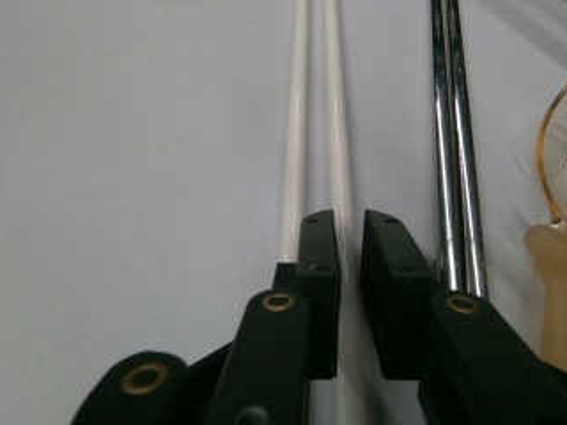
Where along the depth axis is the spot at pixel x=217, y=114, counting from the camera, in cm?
13.8 centimetres
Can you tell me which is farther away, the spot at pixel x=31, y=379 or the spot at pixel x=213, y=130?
the spot at pixel x=213, y=130
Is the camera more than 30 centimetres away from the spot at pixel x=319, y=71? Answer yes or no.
no
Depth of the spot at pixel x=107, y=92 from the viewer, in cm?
14.8 centimetres
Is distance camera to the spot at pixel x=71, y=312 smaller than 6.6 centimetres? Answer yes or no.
no
